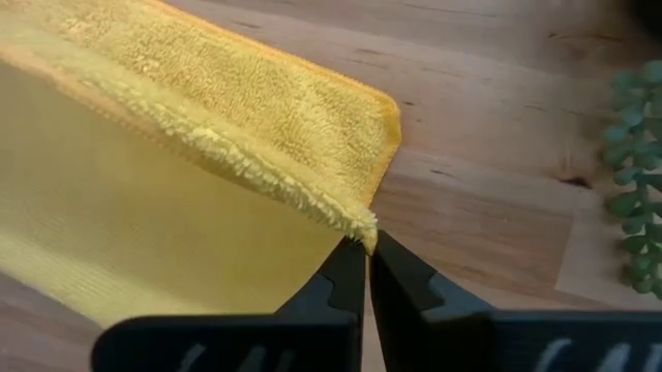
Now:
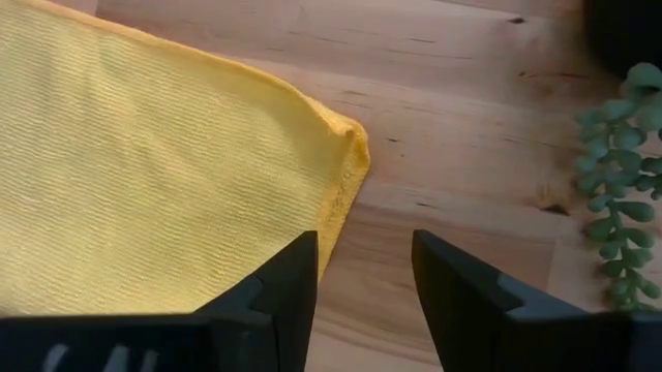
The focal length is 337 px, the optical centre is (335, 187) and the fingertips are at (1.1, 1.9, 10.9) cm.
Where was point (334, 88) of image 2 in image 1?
[348, 45]
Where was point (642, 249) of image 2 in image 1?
out of view
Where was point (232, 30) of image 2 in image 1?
out of view
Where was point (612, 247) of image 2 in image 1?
[636, 222]
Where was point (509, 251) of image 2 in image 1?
[525, 224]
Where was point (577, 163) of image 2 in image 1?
[605, 133]
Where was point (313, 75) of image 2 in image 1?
[325, 32]
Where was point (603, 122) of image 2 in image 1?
[639, 88]
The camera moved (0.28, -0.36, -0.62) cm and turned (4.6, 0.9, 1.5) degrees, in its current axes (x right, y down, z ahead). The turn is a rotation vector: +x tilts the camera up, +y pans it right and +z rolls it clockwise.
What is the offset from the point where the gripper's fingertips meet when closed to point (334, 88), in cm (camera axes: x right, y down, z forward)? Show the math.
Same point in image 1: (348, 45)
Lens distortion: small
Without the rotation = (348, 45) rotated by (-4.6, -0.9, -1.5) degrees = (339, 76)
Disparity in y = 76 - 88 = -12 px
Pixels from centre = 76 - 187 = -111 px
Depth = (focal length × move down - pixels from centre × move ahead) / disparity = (337 × (-0.36) - (-111) × (-0.62)) / (-12) = (-121.32 - 68.82) / (-12) = -190.14 / (-12) = 15.8 cm
Right of the camera = (x - centre x) × depth / focal length = (334 - 335) × 15.8 / 337 = 0.0 cm
Down from the camera = (y - centre y) × depth / focal length = (88 - 187) × 15.8 / 337 = -4.6 cm
Offset = (right, down, depth) - fingertips = (0.0, -4.6, 15.8) - (1.1, 1.9, 10.9) = (-1.1, -6.5, 4.9) cm
Is that point where the fingertips would close? no
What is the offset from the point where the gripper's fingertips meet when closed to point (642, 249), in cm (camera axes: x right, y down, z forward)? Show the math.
Same point in image 1: out of view, so can't triangulate
Depth ≈ 14.6 cm
Right of the camera ≈ 13.5 cm
Down from the camera ≈ 2.7 cm
Offset = (right, down, depth) - fingertips = (13.5, 2.7, 14.6) - (1.1, 1.9, 10.9) = (12.4, 0.8, 3.7) cm
Is that point where the fingertips would close? no
